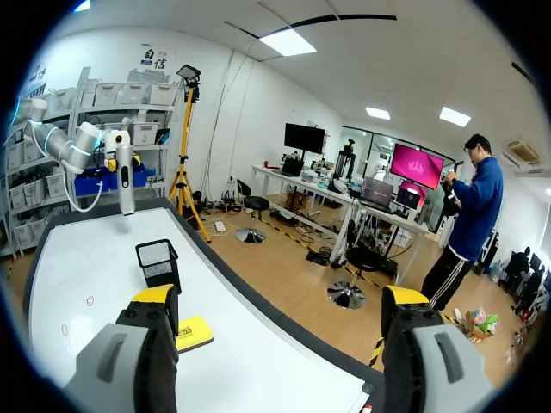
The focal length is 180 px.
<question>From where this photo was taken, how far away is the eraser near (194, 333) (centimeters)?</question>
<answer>approx. 22.1 cm</answer>
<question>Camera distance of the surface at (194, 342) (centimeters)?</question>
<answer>approx. 20.7 cm</answer>
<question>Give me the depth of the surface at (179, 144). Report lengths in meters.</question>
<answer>approx. 2.058 m</answer>
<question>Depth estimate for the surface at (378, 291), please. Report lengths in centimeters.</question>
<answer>approx. 154.0 cm</answer>
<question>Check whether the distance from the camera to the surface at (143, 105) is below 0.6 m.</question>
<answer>no</answer>
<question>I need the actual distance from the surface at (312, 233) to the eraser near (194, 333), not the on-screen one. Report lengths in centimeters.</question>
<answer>approx. 244.2 cm</answer>
